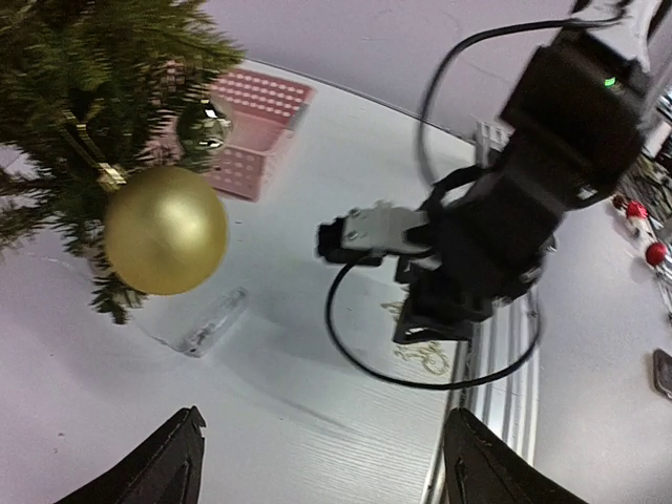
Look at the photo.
The distance separating the gold ball at [166, 229] and point [207, 410] is roughly 0.232m.
Between point [458, 386] and the gold ball at [166, 229], the object deeper in the scene is point [458, 386].
Comparing point [121, 30] and point [326, 120], the more distant object is point [326, 120].
The depth of point [278, 315] minus the depth of point [207, 410] comes out to 0.076m.
The distance between the lens and point [256, 475] is 0.267m.
A string stretched from point [303, 36] to point [326, 120] would measure 0.249m.
Point [303, 36] sits 0.690m from the camera.
